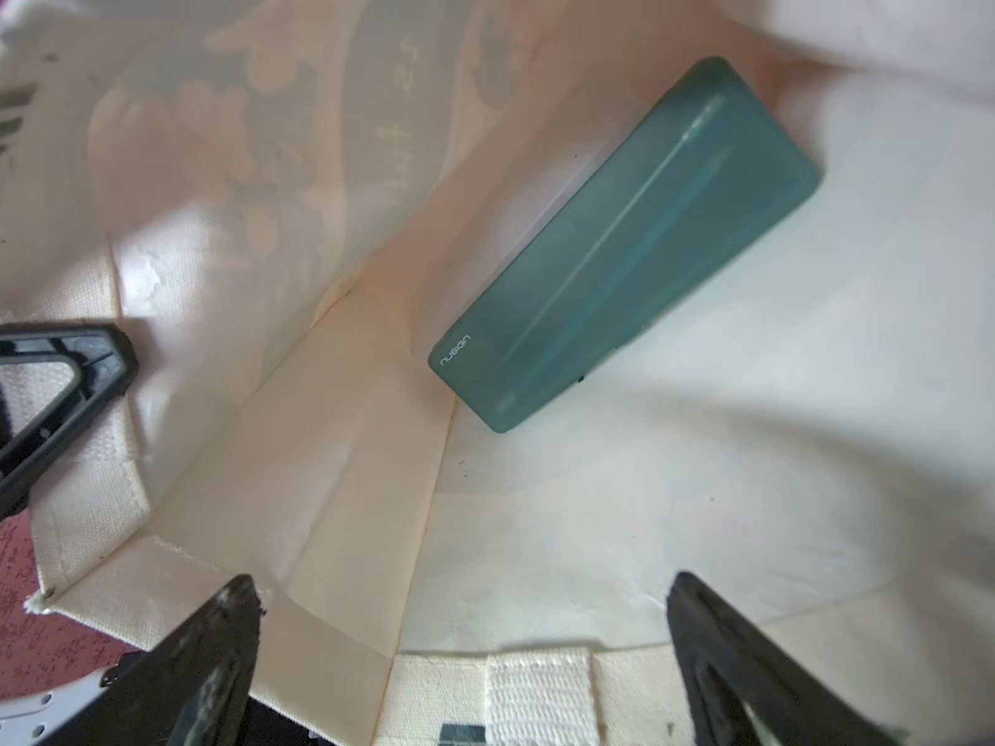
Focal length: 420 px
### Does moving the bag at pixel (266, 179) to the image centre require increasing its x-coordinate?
Yes.

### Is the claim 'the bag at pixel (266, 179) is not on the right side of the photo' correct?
Yes.

